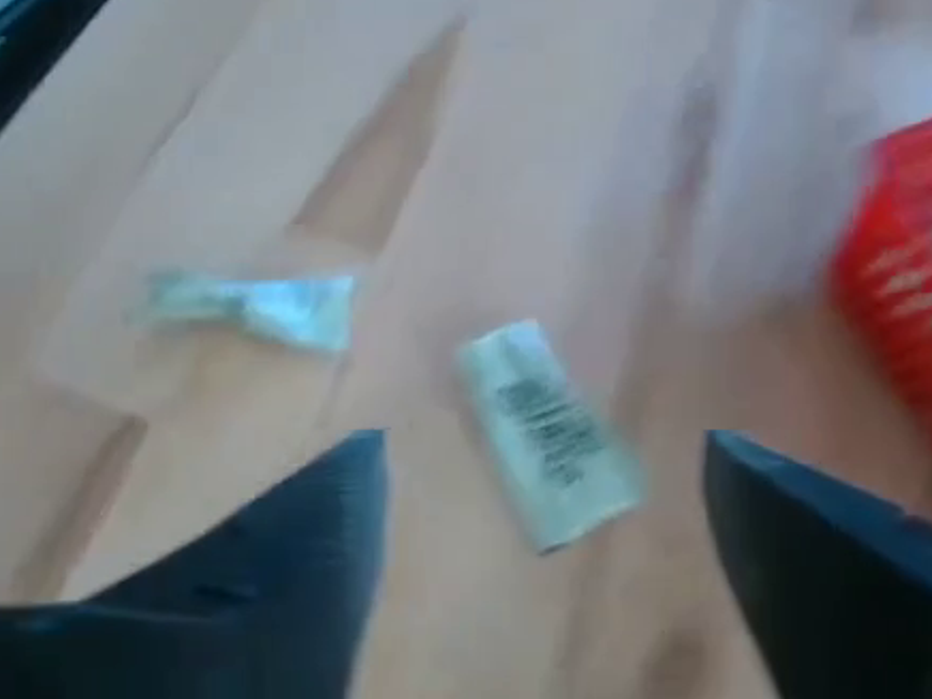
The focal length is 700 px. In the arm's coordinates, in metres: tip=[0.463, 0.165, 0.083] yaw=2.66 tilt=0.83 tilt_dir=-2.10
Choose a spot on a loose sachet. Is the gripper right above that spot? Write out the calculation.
Loose sachet: pixel (544, 460)
Going straight down, the gripper lands at: (508, 554)
Offset right in the image: about 0.010 m
Offset up in the image: about 0.026 m
Image right, in the arm's axes = (cos(yaw), sin(yaw)) = (cos(2.66), sin(2.66)) = (-0.886, 0.463)
Image up, in the arm's axes = (-sin(yaw), cos(yaw)) = (-0.463, -0.886)
Move = offset right * image right + offset up * image up = 0.010 * (-0.886, 0.463) + 0.026 * (-0.463, -0.886) = (-0.021, -0.018) m
Target = tip + move = (0.463, 0.165) + (-0.021, -0.018) = (0.442, 0.147) m
Distance to move = sqrt((-0.021)^2 + (-0.018)^2) = 0.028 m
Lined up (within 0.02 m)? 0.028 >= 0.02, so no
